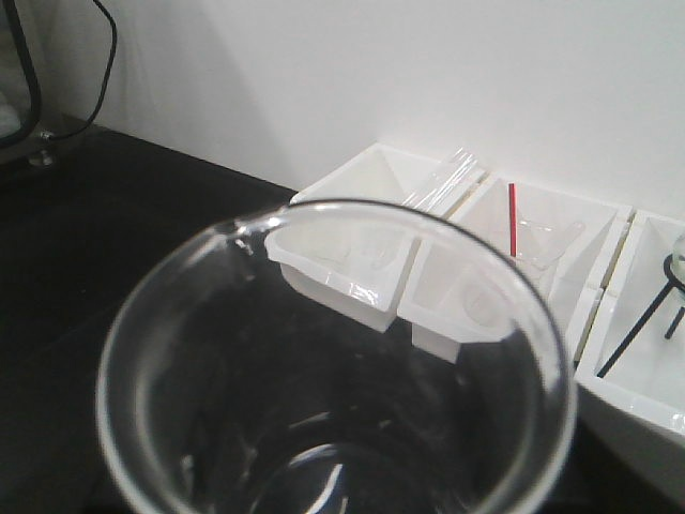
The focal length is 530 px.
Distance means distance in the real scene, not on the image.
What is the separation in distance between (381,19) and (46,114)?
59.5cm

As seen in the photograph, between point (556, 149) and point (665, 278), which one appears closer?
point (665, 278)

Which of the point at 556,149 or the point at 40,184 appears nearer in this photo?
the point at 556,149

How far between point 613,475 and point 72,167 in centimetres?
97.1

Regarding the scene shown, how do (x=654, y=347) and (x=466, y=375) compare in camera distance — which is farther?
(x=654, y=347)

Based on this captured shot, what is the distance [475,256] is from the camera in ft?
0.362

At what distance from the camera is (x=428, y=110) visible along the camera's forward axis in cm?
66.2

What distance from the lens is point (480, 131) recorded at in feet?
2.092

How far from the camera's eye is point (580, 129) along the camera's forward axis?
1.887ft

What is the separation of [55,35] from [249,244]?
3.606ft

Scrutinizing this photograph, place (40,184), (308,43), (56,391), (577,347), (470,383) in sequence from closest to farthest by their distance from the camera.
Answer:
1. (470,383)
2. (577,347)
3. (56,391)
4. (308,43)
5. (40,184)

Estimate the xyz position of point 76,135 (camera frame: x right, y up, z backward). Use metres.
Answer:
(-0.497, 0.198, -1.004)

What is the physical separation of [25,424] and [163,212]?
0.370m

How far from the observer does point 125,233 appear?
730 millimetres

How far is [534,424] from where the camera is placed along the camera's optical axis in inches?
3.52

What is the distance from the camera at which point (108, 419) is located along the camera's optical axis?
85 mm

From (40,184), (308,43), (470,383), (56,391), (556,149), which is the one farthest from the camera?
(40,184)

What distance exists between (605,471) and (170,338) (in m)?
0.078

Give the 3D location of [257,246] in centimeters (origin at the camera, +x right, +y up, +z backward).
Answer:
(-1.9, -0.1, -11.9)

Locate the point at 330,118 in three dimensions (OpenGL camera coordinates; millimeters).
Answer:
(-16, 174, -750)

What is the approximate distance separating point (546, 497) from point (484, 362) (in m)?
0.032

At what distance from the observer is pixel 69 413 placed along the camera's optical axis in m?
0.486

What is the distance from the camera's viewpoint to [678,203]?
0.557 metres
